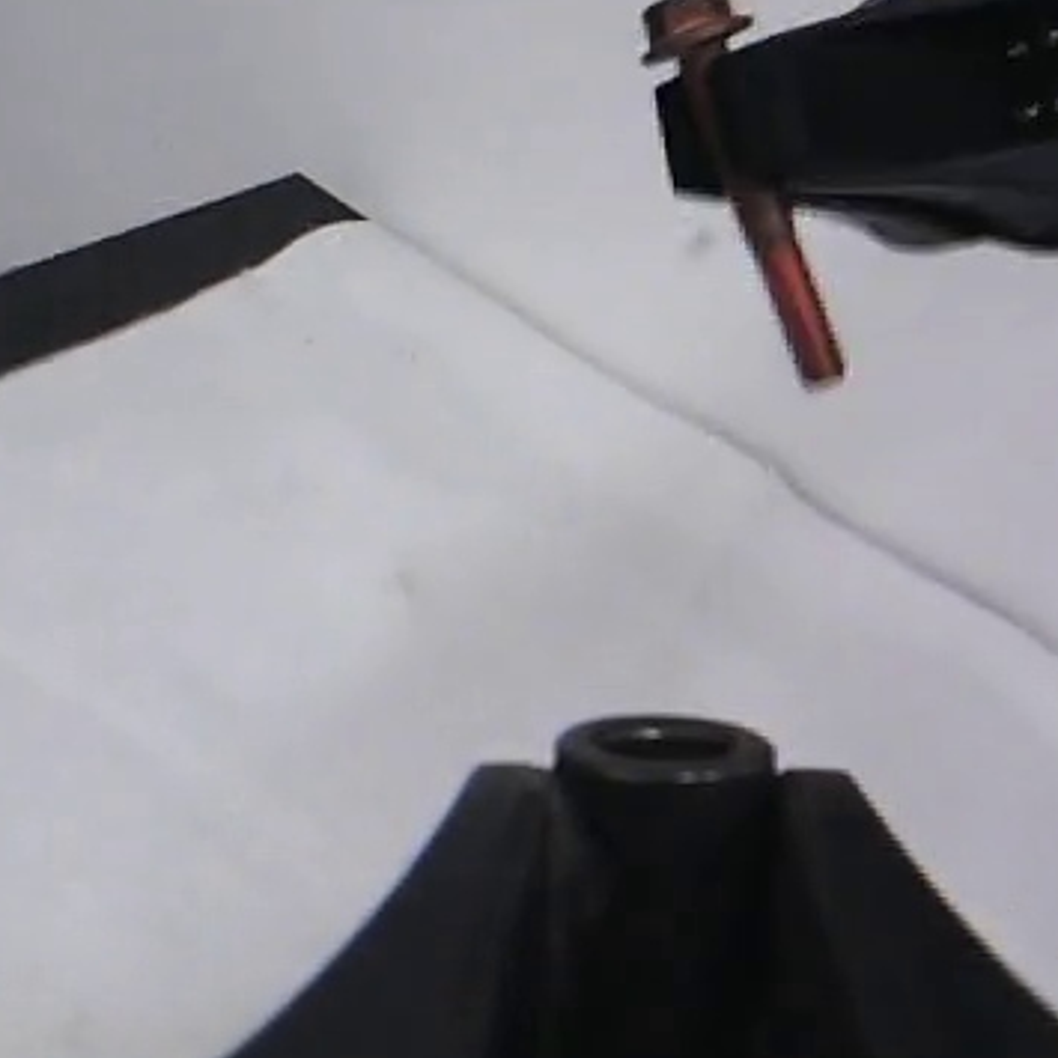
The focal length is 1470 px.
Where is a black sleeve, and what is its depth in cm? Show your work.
Location: (663, 1011)
Opposite edges: (555, 960), (767, 964)
Apparent size = √((767 - 555)² + (964 - 960)²) = 212 px
Real size ≈ 1.6 cm
Depth = focal length × real size / apparent size = 1470 × 1.6 / 212 = 11.1 cm
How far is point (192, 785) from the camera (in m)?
0.501
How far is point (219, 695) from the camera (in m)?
0.534
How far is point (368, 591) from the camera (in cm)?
60.2
